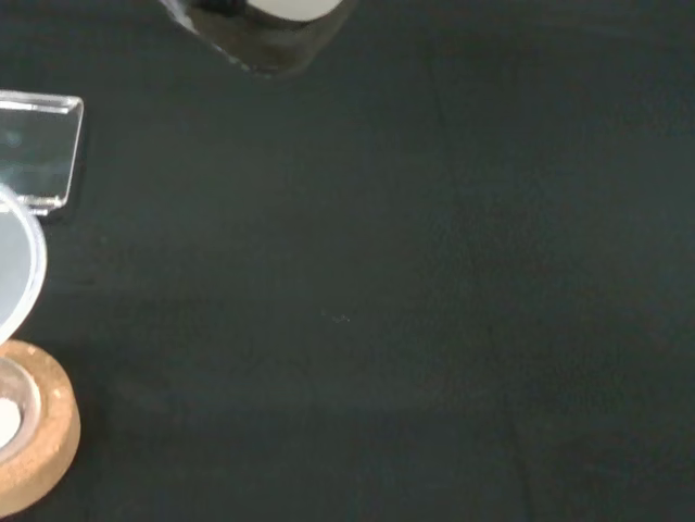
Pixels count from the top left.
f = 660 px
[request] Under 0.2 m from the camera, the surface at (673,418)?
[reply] no
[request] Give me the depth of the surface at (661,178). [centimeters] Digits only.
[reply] 56.0
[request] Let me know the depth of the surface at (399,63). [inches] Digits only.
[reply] 22.9
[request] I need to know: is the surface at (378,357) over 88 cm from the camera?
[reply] no
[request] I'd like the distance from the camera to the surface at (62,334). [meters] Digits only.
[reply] 0.373
